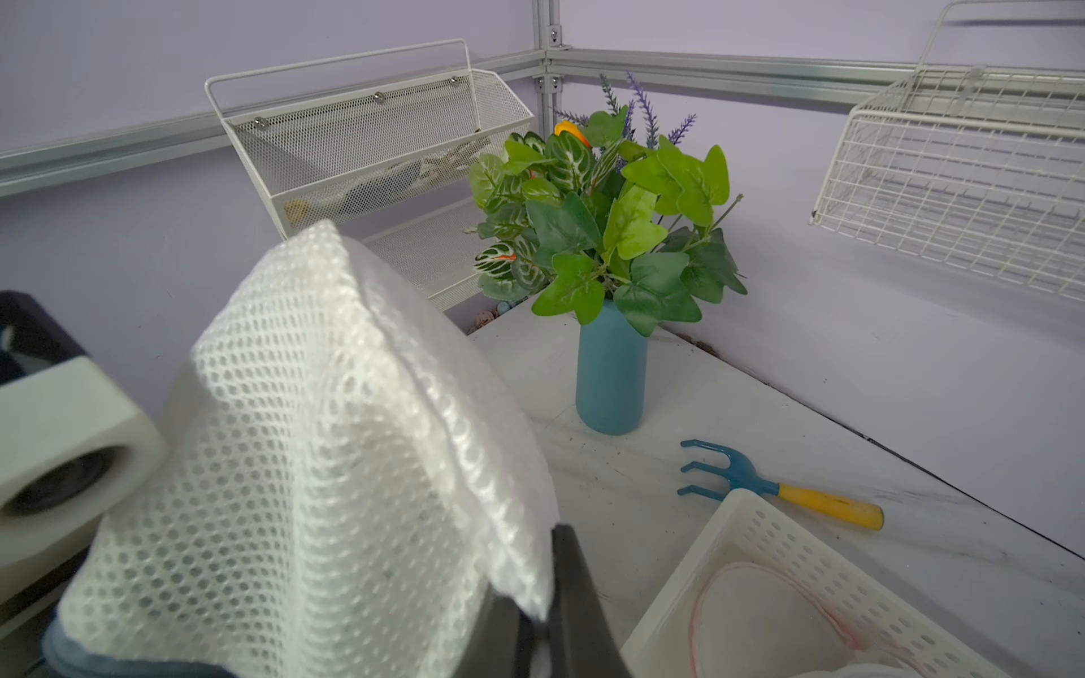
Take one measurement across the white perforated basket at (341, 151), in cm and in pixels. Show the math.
Physical size ≈ 19.0 cm
Opposite edges: (355, 54), (395, 202)
Size in pixels = √((395 - 355)² + (202 - 54)²) = 153 px
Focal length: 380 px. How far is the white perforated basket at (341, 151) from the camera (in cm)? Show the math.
Distance from the camera = focal length · physical size / size in pixels = 380 · 19.0 / 153 = 47.2 cm
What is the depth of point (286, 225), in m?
0.392
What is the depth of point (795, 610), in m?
0.370
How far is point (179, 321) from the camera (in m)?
0.477
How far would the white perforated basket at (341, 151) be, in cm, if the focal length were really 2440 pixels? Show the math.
Distance from the camera = focal length · physical size / size in pixels = 2440 · 19.0 / 153 = 303.0 cm
